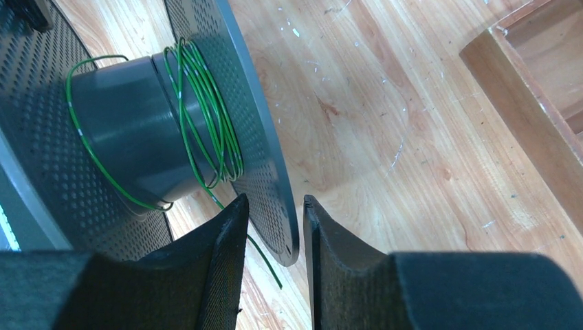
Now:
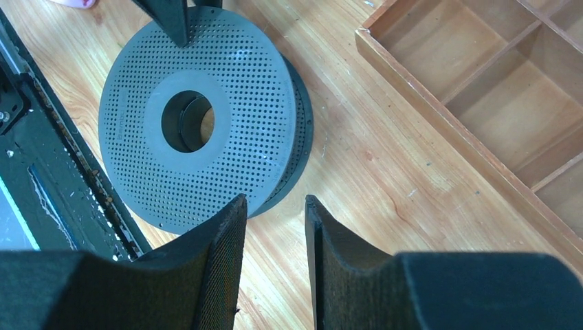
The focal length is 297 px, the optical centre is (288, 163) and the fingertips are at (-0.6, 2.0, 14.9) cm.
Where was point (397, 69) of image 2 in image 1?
[530, 85]
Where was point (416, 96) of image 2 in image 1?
[540, 120]
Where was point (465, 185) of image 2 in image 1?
[550, 227]
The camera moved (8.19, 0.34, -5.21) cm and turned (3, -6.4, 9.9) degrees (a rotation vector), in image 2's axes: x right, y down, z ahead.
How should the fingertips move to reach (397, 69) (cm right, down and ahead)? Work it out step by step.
Match in image 1: (530, 85)
Lens distortion: small
Corrected for the turn = (530, 85) rotated by (-3, 6.4, -9.9) degrees = (568, 48)
Shift in x = 568 - 397 = 171 px
Pixels from centre = 568 - 288 = 280 px
Depth = (focal length * move right - pixels from centre * move ahead) / shift = (297 * 8.19 - 280 * (-5.21)) / 171 = (2432.43 - (-1458.8)) / 171 = 3891.23 / 171 = 22.8 cm
Right of the camera = (x - centre x) * depth / focal length = (397 - 288) * 22.8 / 297 = 8.4 cm
Down from the camera = (y - centre y) * depth / focal length = (69 - 163) * 22.8 / 297 = -7.2 cm
Offset = (right, down, depth) - fingertips = (8.4, -7.2, 22.8) - (-0.6, 2.0, 14.9) = (9.0, -9.2, 7.9) cm
Between the fingers? no
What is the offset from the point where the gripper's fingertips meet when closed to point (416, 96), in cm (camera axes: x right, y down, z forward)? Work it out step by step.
Match in image 1: (540, 120)
Lens distortion: small
Corrected for the turn = (540, 120) rotated by (-3, 6.4, -9.9) degrees = (588, 82)
Shift in x = 588 - 416 = 172 px
Pixels from centre = 588 - 288 = 300 px
Depth = (focal length * move right - pixels from centre * move ahead) / shift = (297 * 8.19 - 300 * (-5.21)) / 172 = (2432.43 - (-1563)) / 172 = 3995.43 / 172 = 23.2 cm
Right of the camera = (x - centre x) * depth / focal length = (416 - 288) * 23.2 / 297 = 10.0 cm
Down from the camera = (y - centre y) * depth / focal length = (96 - 163) * 23.2 / 297 = -5.2 cm
Offset = (right, down, depth) - fingertips = (10.0, -5.2, 23.2) - (-0.6, 2.0, 14.9) = (10.6, -7.2, 8.3) cm
Between the fingers? no
